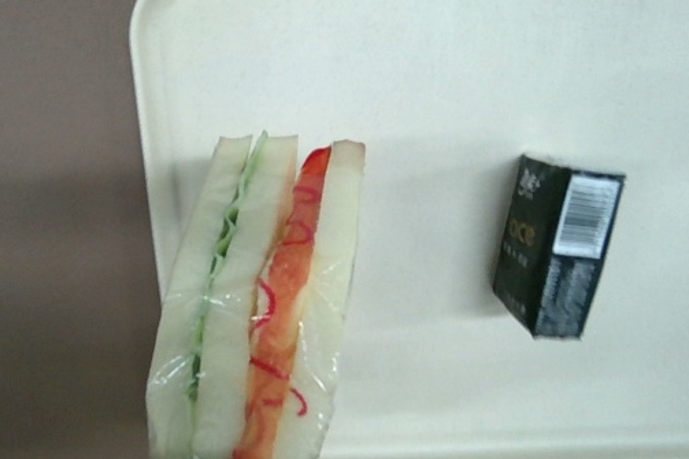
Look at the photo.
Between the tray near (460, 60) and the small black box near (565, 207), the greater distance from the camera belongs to the tray.
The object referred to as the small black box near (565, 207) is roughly seventy-two millimetres long.
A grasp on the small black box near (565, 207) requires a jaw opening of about forty-seven millimetres.
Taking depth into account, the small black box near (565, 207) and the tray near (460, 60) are eighty-five millimetres apart.
